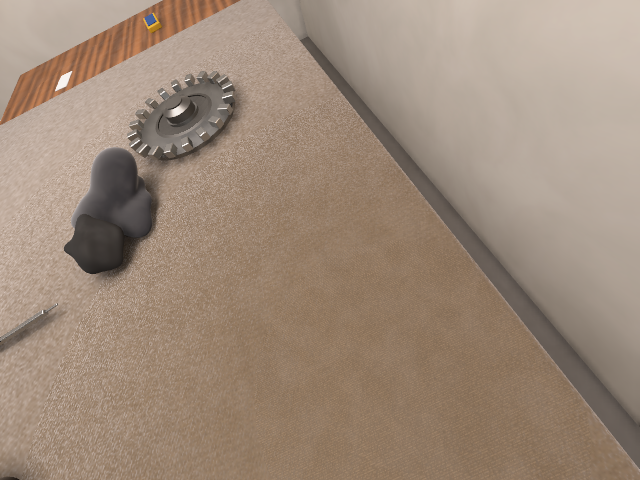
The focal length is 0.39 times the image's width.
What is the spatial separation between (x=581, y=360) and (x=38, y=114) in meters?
2.284

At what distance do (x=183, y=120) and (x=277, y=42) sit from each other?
424 mm

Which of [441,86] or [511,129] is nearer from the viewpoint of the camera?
[511,129]

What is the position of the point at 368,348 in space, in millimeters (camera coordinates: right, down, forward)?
(74, 167, 411)

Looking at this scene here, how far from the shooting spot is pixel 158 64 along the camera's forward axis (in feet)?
3.448

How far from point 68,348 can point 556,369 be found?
2.784ft

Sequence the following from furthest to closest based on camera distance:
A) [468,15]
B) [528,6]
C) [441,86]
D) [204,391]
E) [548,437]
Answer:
[441,86]
[468,15]
[528,6]
[204,391]
[548,437]

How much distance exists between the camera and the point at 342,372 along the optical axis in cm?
40.5

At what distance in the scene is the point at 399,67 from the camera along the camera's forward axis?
3.806 feet

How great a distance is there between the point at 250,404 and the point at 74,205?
778 millimetres

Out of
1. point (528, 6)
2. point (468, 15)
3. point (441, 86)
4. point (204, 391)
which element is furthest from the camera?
point (441, 86)

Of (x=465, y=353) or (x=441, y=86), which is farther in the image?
(x=441, y=86)

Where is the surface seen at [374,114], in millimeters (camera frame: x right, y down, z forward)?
(343, -790, 1683)

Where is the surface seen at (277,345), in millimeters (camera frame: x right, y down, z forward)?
(-71, 176, 447)

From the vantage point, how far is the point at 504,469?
31.6 cm

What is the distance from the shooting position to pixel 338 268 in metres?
0.481

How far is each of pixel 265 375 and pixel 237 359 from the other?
0.059 meters

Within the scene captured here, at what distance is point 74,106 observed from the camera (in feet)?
3.508

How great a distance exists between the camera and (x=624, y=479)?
29.0 centimetres

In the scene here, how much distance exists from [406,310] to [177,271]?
0.465 meters

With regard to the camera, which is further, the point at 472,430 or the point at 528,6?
the point at 528,6

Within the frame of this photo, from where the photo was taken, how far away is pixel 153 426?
438 millimetres

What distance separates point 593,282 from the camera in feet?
2.397
